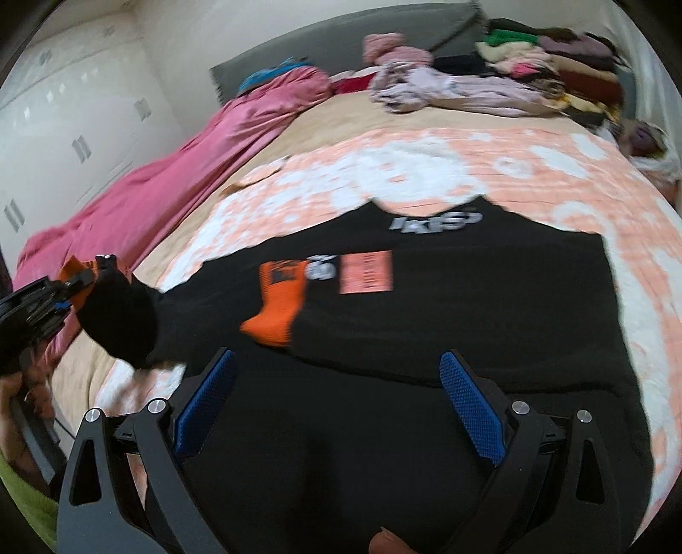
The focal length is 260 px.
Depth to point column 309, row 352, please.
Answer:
7.8 in
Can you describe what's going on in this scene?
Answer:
A black long-sleeved garment with orange details is laid out on a bed with a patterned cover, and one of its sleeves is folded across it. Gripper jaws with blue pads frame the near side, and another gripper on the left is by the end of the other sleeve. Behind it are a long pink cloth and a pile of assorted clothes near a grey headboard.
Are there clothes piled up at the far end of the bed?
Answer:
Yes, a pile of clothes.
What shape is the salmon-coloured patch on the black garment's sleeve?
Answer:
Roughly rectangular, almost square.
